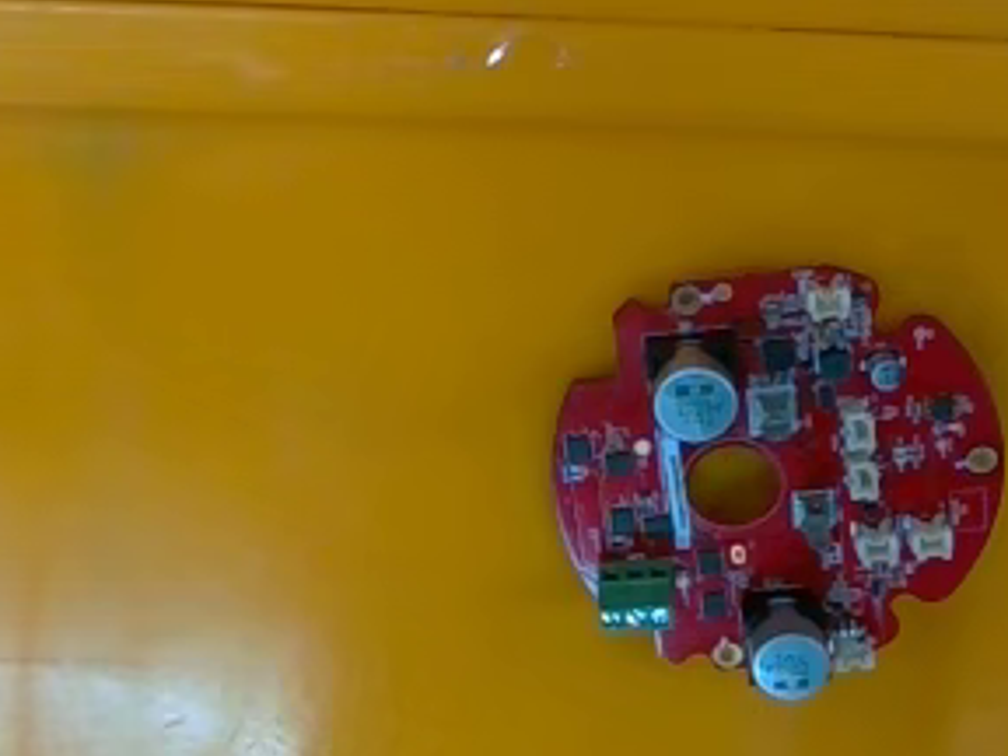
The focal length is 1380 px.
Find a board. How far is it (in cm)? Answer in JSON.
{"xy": [771, 484], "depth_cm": 28.7}
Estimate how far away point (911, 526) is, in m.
0.280
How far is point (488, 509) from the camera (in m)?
0.291
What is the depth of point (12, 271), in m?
0.267
